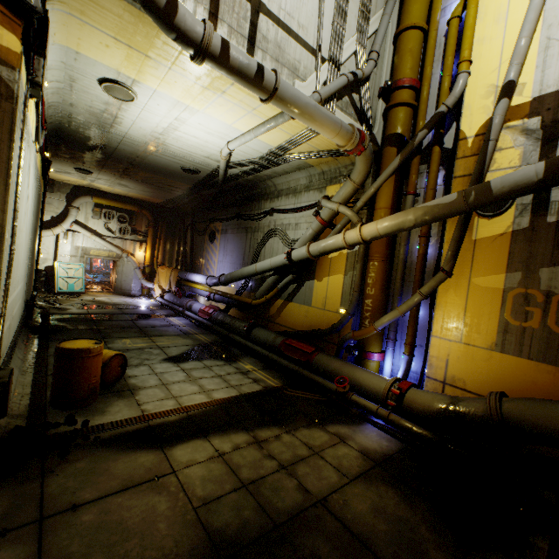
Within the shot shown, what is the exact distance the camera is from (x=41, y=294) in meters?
16.2

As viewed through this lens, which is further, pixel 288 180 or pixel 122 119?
pixel 288 180

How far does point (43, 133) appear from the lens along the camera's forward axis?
7059 millimetres

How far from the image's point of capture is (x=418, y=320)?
7863mm

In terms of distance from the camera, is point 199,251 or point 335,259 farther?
point 199,251

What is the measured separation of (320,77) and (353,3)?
2667mm

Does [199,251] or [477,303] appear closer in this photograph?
[477,303]

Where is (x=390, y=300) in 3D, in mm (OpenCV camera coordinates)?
(3405, 628, 8547)

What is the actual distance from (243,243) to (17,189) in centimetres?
1046

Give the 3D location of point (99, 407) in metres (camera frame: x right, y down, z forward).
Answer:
(-3.58, 2.54, 5.55)

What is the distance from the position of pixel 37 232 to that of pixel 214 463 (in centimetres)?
1215

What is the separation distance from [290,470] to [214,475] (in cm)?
119

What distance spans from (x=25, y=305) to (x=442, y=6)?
15.5 meters

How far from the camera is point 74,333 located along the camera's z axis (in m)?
10.1

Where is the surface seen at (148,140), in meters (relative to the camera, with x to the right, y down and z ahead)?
(-4.64, -4.92, 9.88)

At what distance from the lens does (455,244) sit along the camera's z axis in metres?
6.51

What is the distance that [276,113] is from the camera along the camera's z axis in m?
7.24

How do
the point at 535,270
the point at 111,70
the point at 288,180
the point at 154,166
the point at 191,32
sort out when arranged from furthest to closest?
1. the point at 154,166
2. the point at 288,180
3. the point at 111,70
4. the point at 535,270
5. the point at 191,32

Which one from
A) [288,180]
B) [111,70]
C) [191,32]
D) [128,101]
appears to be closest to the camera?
[191,32]

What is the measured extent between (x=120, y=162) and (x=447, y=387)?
49.0 ft

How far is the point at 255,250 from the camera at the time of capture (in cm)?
1348

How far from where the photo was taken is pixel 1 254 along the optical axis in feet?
12.6

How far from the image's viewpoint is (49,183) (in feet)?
57.3
